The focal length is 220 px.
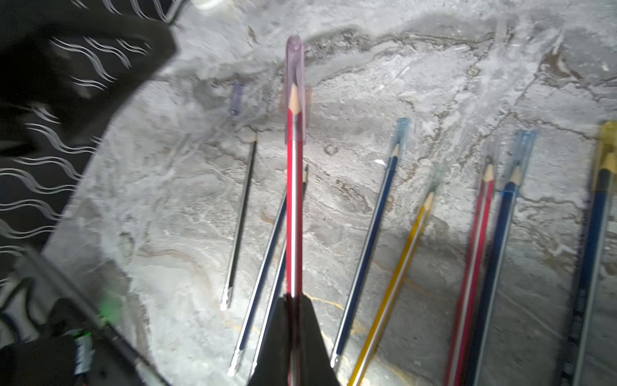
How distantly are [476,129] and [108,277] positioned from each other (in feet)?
1.451

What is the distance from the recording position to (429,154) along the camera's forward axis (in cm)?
18.2

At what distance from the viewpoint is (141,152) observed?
1.170ft

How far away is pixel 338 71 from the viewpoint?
24.9cm

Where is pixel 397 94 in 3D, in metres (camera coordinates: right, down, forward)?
(0.097, -0.086, 0.211)

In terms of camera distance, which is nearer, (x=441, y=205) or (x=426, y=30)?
(x=441, y=205)

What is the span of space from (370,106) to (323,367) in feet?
0.694

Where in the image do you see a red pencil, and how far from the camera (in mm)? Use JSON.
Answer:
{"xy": [294, 217], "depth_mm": 97}

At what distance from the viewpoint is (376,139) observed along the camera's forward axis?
0.204m

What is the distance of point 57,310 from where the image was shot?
28.8cm

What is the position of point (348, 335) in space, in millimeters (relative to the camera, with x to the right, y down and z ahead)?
(37, 103, 162)

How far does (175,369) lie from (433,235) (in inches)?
10.27

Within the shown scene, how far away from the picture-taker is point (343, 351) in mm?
161

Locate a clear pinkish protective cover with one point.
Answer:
(295,90)

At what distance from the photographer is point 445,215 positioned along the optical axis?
0.163 m

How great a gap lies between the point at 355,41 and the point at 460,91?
129mm

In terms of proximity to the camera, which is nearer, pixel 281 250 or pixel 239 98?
pixel 281 250

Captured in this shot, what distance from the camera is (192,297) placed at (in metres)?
0.228

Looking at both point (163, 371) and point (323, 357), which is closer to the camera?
point (323, 357)
